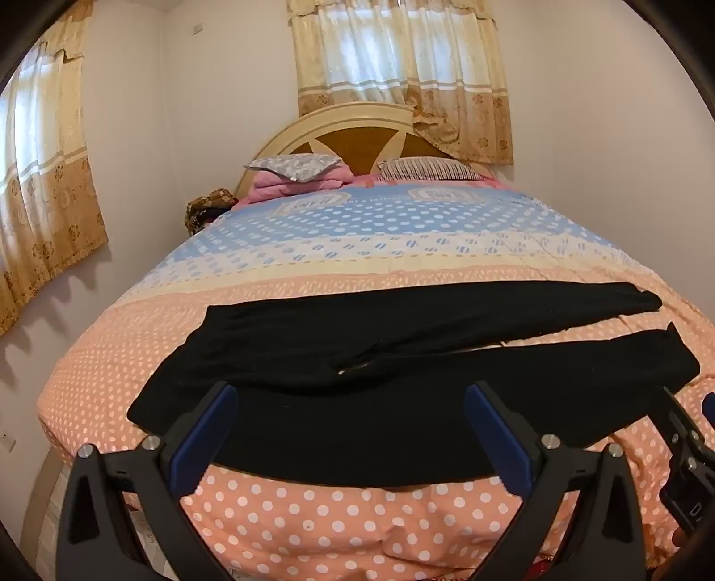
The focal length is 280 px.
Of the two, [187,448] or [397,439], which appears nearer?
[187,448]

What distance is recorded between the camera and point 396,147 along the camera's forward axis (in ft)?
4.742

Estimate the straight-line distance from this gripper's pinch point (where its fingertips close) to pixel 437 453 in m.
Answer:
0.116

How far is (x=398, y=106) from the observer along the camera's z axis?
4.309 ft

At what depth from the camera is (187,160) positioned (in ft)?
4.926

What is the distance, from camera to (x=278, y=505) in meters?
0.168

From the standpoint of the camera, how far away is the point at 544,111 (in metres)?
1.167

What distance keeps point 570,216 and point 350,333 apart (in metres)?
2.206

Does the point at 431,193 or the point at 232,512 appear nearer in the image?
the point at 232,512

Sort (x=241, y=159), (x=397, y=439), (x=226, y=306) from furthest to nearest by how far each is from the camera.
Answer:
(x=241, y=159) → (x=226, y=306) → (x=397, y=439)

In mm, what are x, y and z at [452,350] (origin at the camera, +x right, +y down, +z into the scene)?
(104, 43, 261)

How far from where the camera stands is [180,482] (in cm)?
5.4

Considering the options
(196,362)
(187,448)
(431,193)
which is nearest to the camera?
(187,448)

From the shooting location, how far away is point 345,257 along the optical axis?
1.731 feet

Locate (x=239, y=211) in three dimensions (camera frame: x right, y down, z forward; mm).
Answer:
(-506, -442, 1148)

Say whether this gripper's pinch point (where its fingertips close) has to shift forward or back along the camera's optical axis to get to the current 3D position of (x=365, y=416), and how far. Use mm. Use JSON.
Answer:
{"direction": "forward", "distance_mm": 93}

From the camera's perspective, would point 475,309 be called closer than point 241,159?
Yes

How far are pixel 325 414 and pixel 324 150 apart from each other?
1.645 metres

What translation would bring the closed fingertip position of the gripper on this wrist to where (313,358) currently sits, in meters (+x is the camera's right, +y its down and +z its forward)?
(-0.037, 0.020, 0.156)

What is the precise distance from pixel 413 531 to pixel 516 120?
2103mm

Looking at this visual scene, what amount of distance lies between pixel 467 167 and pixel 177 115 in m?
1.993

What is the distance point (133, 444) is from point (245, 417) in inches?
6.09

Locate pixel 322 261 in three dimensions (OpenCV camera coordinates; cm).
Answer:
(-5.1, -8.9, 52.5)

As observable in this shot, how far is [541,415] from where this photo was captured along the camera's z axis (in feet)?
0.584

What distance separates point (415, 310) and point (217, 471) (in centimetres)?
27.7

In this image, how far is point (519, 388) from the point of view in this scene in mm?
204

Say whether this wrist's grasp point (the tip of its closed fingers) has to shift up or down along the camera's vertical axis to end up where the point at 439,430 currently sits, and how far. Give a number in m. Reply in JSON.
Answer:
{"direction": "down", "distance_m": 0.064}
